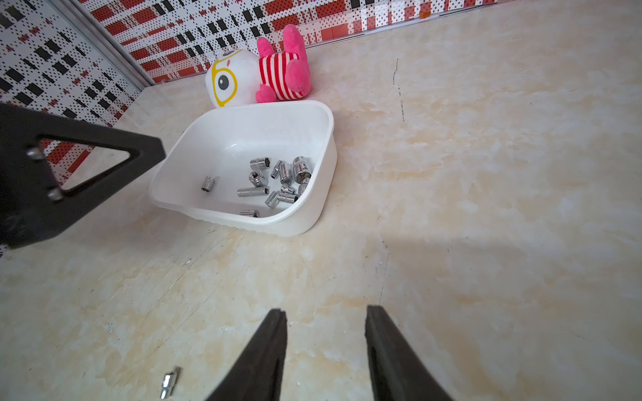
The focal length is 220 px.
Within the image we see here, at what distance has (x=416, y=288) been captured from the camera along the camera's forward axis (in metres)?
0.209

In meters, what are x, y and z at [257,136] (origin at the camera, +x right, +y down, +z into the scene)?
(-0.105, -0.092, 0.365)

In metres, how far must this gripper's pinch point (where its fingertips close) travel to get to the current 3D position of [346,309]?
0.134

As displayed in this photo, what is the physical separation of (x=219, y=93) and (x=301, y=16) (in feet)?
0.973

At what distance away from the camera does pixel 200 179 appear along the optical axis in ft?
1.212

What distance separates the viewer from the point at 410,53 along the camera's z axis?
395 millimetres

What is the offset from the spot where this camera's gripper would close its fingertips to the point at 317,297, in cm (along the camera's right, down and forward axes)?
(-0.6, 4.6, 13.6)

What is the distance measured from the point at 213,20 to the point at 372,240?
25.46 inches

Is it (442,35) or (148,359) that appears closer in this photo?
(148,359)

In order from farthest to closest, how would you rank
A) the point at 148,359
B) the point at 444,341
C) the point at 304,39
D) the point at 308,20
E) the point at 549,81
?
the point at 304,39 → the point at 308,20 → the point at 549,81 → the point at 148,359 → the point at 444,341

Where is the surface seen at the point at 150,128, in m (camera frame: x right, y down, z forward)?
(-0.425, -0.159, 0.554)

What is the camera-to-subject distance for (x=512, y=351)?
169 millimetres

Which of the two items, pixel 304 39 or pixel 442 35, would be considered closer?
pixel 442 35

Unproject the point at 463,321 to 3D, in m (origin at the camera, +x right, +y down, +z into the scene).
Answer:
(0.117, 0.096, 0.187)

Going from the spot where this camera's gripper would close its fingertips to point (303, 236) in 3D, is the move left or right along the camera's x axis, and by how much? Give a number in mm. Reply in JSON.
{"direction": "left", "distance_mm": 23}

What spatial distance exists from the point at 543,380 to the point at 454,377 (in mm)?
57

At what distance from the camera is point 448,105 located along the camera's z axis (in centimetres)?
30.9

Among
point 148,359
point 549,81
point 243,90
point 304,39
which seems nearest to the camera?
point 148,359

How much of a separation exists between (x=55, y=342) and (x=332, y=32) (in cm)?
71.3

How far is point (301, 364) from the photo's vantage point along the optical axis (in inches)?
8.07

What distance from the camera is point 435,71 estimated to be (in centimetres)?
35.3

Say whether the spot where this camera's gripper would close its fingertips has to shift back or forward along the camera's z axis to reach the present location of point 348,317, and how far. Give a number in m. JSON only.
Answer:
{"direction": "forward", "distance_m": 0.118}

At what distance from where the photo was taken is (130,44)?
2.104 ft

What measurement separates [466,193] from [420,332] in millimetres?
141

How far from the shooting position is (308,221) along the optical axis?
252 mm

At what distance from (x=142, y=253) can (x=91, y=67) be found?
0.627m

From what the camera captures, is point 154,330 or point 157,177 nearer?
point 154,330
